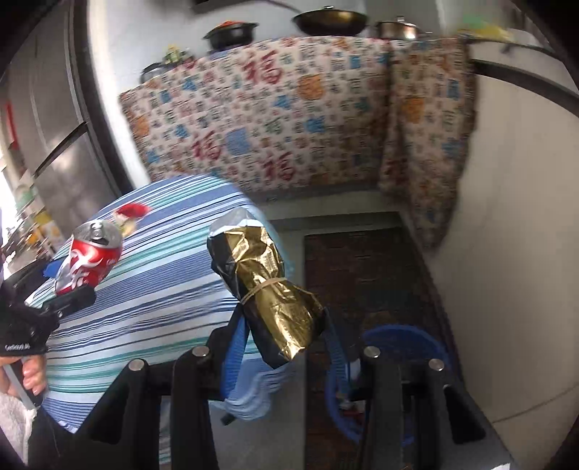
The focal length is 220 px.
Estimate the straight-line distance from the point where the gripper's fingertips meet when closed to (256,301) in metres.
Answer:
0.031

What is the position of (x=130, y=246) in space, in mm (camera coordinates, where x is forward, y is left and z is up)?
(359, 297, 7)

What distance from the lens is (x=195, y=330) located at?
0.741 feet

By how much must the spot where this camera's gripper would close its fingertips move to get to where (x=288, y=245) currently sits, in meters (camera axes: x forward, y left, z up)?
(0.836, -0.016, 0.057)

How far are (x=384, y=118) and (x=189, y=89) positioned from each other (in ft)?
2.114

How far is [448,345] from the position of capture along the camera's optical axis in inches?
20.08

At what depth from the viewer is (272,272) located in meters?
0.113

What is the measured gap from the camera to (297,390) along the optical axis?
0.537 metres

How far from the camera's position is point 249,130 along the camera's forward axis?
65.6 cm

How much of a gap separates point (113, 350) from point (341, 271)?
760 millimetres

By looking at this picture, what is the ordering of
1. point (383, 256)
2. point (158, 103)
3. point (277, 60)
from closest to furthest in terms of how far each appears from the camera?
point (277, 60) → point (158, 103) → point (383, 256)

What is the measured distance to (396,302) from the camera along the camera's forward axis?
2.269ft

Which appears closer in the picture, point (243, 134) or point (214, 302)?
point (214, 302)

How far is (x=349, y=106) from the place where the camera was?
1.905ft

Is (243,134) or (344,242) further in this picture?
(344,242)

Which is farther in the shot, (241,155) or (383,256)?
(383,256)

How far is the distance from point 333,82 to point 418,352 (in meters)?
0.764

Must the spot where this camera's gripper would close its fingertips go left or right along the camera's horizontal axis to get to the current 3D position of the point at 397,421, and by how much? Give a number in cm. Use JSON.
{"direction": "right", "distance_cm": 2.9}

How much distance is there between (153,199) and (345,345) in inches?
22.61

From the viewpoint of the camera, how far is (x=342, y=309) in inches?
27.99

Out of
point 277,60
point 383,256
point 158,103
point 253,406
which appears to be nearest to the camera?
point 253,406

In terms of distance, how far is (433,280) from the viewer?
0.610 meters

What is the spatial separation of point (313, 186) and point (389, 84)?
0.468 meters

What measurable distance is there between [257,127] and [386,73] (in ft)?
1.529

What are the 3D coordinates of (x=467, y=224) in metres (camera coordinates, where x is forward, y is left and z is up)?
(0.415, -0.453, 0.065)

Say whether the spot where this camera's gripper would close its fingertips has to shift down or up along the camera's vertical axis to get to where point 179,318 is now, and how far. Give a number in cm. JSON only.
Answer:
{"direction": "down", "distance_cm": 4.5}

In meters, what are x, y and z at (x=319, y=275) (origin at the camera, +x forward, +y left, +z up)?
(0.827, -0.132, -0.092)
